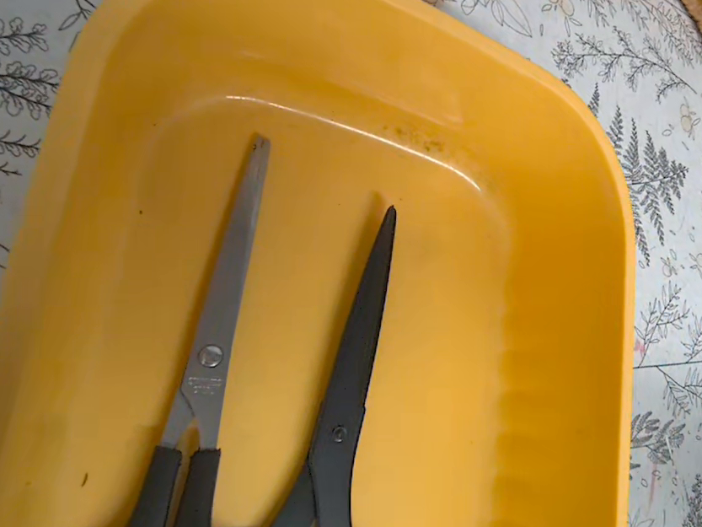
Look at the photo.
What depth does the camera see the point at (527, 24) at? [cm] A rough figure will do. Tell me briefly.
The depth of the point at (527, 24) is 26 cm.

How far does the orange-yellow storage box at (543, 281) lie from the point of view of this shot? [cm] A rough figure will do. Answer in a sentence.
The z-distance from the camera to the orange-yellow storage box at (543, 281) is 22 cm.

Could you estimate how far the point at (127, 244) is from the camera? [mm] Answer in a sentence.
The point at (127, 244) appears at a camera distance of 190 mm.

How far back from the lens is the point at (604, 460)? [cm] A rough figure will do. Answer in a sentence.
The estimated depth of the point at (604, 460) from the camera is 18 cm.

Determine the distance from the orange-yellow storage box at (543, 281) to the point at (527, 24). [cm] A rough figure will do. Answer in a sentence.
In the real scene, the orange-yellow storage box at (543, 281) and the point at (527, 24) are separated by 13 cm, point to point.

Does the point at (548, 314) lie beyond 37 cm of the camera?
No.

